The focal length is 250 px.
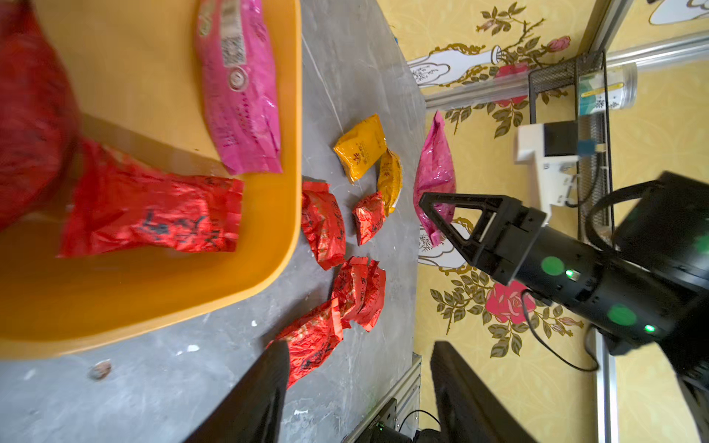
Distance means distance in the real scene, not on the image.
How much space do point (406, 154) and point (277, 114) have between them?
0.464 m

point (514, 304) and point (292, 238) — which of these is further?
point (514, 304)

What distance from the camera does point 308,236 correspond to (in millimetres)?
289

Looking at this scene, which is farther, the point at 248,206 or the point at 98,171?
the point at 248,206

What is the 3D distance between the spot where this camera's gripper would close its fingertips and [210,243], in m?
0.128

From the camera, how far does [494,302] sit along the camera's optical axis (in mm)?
662

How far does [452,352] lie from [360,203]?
31.8cm

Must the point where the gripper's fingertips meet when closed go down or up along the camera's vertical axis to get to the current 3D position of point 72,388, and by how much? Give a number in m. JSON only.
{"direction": "down", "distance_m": 0.041}

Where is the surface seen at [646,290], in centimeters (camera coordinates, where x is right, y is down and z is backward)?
(21.8, 5.3, -18.5)

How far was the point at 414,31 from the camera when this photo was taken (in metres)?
0.574

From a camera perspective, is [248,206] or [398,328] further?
[398,328]

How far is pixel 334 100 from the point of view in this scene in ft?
1.157

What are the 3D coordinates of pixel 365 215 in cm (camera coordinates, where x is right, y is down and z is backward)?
(1.5, 0.1, -37.6)

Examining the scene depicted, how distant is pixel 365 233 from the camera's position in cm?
38.0

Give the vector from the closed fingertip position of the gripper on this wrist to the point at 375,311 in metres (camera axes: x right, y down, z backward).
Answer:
(0.032, 0.098, -0.313)

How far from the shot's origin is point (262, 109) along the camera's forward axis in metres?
0.184

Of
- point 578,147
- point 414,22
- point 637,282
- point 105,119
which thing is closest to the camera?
point 105,119

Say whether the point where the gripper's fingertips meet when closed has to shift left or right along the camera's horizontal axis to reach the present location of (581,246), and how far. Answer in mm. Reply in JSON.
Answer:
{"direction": "right", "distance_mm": 190}

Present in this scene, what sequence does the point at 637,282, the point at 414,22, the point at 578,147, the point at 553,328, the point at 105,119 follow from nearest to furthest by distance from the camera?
the point at 105,119 → the point at 637,282 → the point at 578,147 → the point at 414,22 → the point at 553,328

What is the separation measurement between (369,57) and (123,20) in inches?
14.69

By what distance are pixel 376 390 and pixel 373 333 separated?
0.109 metres

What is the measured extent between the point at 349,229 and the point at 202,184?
0.814 feet

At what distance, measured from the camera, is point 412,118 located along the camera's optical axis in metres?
0.657

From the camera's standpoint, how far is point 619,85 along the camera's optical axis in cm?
50.1

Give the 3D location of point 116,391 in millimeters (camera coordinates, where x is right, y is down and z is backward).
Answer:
(-150, 104, -154)

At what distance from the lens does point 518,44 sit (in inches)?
23.19

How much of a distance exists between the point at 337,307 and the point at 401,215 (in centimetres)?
32.4
